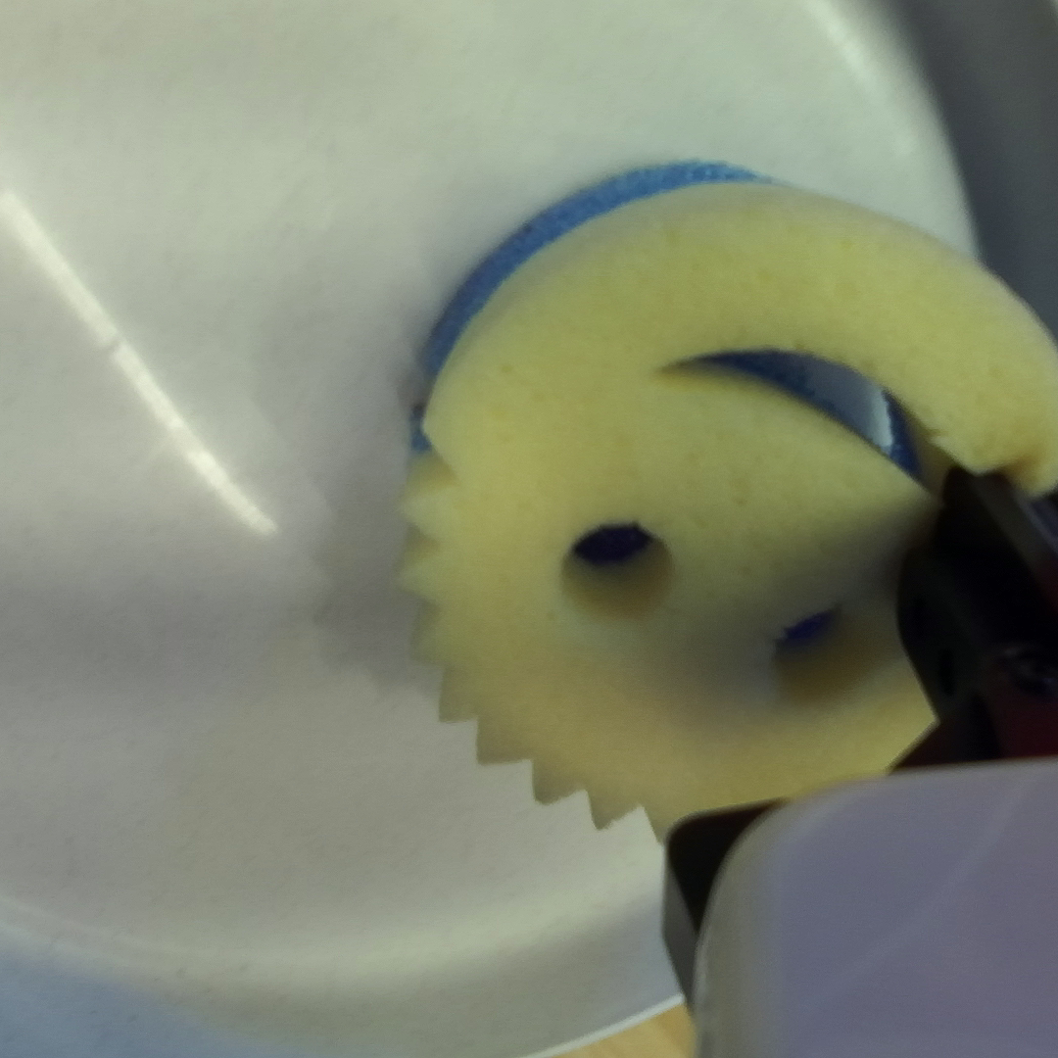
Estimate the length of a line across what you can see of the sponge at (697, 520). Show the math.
Actual size: about 9.9 cm
Edges: (545, 800), (867, 211)
Size in pixels = sqrt((867 - 545)^2 + (800 - 211)^2) = 671 px
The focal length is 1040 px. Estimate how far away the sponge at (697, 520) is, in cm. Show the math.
Distance from the camera = focal length * actual size / size in pixels = 1040 * 9.9 / 671 = 15.3 cm
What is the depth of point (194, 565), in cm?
17.2
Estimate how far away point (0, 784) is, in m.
0.18
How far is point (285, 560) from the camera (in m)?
0.18
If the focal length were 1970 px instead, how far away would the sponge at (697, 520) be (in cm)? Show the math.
Distance from the camera = focal length * actual size / size in pixels = 1970 * 9.9 / 671 = 29.1 cm
